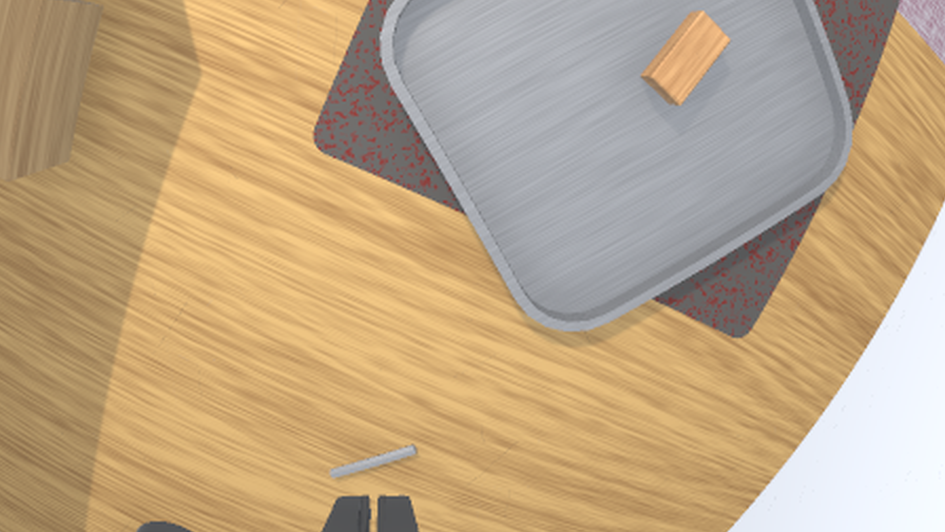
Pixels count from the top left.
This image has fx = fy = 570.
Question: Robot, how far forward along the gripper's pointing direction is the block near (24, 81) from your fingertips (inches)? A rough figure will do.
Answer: 8 in

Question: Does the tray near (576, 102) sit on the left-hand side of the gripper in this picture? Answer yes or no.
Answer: no

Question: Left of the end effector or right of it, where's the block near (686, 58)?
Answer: right

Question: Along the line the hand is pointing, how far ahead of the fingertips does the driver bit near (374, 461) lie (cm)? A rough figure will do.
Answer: 25 cm

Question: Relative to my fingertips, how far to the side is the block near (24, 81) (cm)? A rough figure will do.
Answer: 22 cm to the left

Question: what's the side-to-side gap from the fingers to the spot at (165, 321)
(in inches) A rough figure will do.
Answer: 7 in to the left

